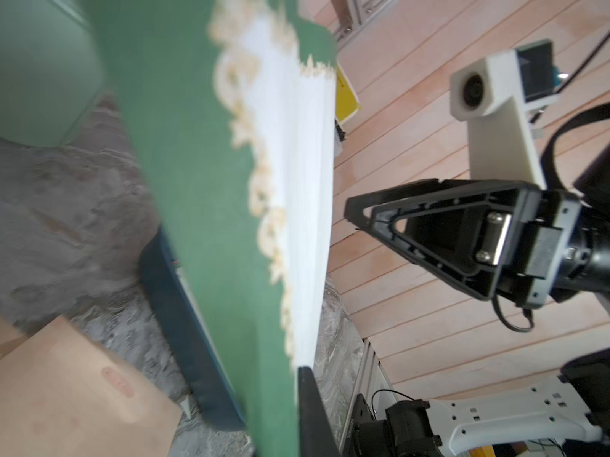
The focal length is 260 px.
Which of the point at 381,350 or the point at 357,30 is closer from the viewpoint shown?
the point at 357,30

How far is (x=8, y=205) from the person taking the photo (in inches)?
8.03

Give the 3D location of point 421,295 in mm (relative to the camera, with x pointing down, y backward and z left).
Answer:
(172, -710, -316)

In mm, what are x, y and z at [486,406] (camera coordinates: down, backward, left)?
(251, -391, -273)

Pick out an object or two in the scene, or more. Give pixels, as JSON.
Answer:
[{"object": "held sheet", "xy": [213, 198]}]

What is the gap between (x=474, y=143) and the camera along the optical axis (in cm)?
19.3

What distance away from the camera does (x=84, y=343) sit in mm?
186

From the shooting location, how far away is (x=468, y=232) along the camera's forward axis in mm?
160

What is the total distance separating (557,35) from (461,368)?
0.757 m

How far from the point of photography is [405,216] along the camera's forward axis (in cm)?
17.9

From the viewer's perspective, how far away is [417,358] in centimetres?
73.2

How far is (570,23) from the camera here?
0.563 m

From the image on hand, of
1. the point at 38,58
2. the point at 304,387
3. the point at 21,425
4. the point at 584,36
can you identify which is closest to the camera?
the point at 304,387

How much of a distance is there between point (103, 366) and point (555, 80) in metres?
0.350

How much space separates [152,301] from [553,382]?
542 mm

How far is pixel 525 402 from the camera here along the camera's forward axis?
0.372 m

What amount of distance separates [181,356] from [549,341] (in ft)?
2.667
